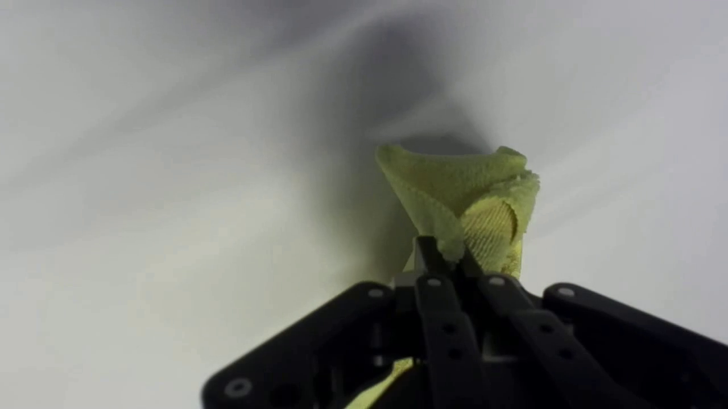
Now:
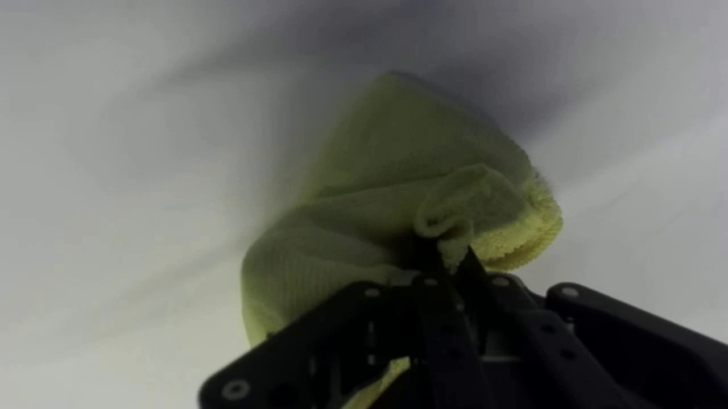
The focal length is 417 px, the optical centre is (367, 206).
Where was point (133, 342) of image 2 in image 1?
[156, 263]
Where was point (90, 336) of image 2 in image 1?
[119, 261]
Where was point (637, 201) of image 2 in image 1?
[529, 132]
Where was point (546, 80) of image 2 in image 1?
[470, 45]
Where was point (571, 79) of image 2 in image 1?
[487, 44]
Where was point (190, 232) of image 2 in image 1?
[203, 171]
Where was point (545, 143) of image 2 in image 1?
[469, 92]
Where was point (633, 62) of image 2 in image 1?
[528, 31]
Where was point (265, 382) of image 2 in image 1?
on the gripper
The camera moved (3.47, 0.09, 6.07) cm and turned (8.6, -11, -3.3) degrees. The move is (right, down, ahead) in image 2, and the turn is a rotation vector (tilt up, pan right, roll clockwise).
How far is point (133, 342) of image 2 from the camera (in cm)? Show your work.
Same point in image 1: (156, 263)
Lens distortion: small
Without the rotation = (156, 263) rotated by (-8.6, 11, 3.3) degrees = (240, 312)
Parallax in x = 240 - 133 = 107 px
Pixels from centre = 240 - 367 = -127 px
Depth = (focal length · move right - pixels from centre · move ahead) / parallax = (417 · 3.47 - (-127) · 6.07) / 107 = (1446.99 - (-770.89)) / 107 = 2217.88 / 107 = 20.7 cm
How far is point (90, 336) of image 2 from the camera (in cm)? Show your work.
Same point in image 1: (119, 261)
Lens distortion: small
Without the rotation = (119, 261) rotated by (-8.6, 11, 3.3) degrees = (208, 307)
Parallax in x = 208 - 90 = 118 px
Pixels from centre = 208 - 367 = -159 px
Depth = (focal length · move right - pixels from centre · move ahead) / parallax = (417 · 3.47 - (-159) · 6.07) / 118 = (1446.99 - (-965.13)) / 118 = 2412.12 / 118 = 20.4 cm
